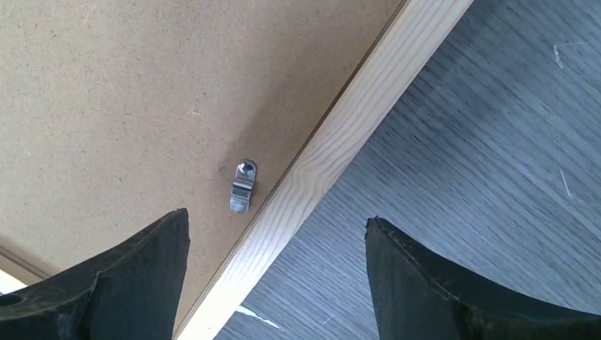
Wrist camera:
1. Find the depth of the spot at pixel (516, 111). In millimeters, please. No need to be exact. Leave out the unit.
155
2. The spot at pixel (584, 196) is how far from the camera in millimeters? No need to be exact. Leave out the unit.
164
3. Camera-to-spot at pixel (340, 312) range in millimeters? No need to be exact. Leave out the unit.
205
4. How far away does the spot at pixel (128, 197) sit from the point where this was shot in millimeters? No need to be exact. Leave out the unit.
188
